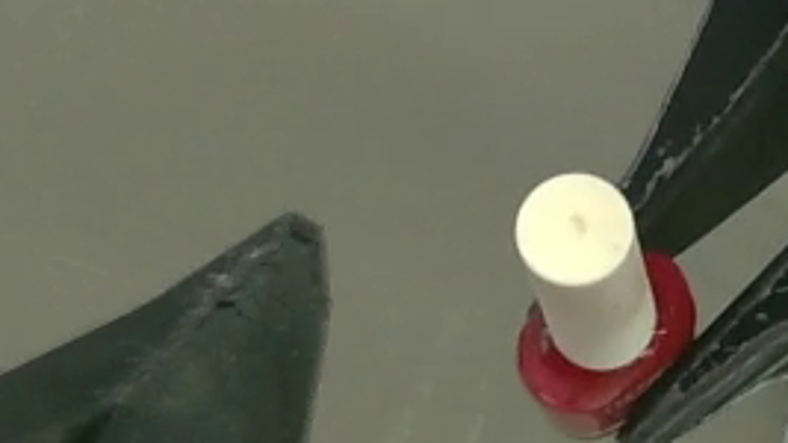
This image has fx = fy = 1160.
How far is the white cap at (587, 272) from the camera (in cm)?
13.7
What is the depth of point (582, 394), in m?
0.181
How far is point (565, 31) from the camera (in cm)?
70.9
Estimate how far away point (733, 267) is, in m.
0.643
